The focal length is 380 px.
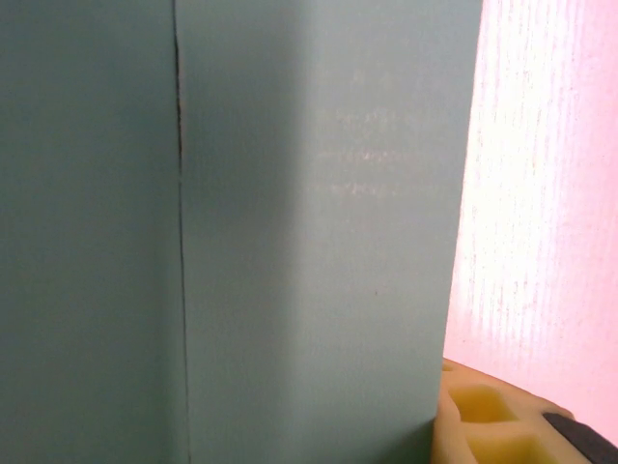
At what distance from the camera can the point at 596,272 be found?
162mm

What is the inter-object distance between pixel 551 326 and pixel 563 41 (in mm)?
118

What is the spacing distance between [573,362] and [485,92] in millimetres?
127

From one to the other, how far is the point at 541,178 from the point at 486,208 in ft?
0.083

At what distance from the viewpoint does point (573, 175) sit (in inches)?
6.08

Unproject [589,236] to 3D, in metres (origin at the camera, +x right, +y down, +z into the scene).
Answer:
(0.121, 0.002, 0.159)

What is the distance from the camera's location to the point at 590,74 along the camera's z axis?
14.6cm

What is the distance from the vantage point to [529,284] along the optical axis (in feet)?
0.537

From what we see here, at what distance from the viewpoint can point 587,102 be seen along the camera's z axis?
0.148m

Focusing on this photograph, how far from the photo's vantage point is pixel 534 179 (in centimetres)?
15.5

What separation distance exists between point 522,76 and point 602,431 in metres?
0.165

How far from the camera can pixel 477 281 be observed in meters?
0.163

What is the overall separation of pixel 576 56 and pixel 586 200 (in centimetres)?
5.7

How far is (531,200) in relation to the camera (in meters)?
0.157

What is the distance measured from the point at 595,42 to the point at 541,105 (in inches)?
1.15

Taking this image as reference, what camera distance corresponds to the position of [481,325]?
0.167m

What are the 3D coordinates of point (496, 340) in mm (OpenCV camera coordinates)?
(86, 49, 168)

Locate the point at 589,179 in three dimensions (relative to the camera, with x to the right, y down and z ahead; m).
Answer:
(0.117, -0.022, 0.155)

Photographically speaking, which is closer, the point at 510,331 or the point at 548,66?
the point at 548,66
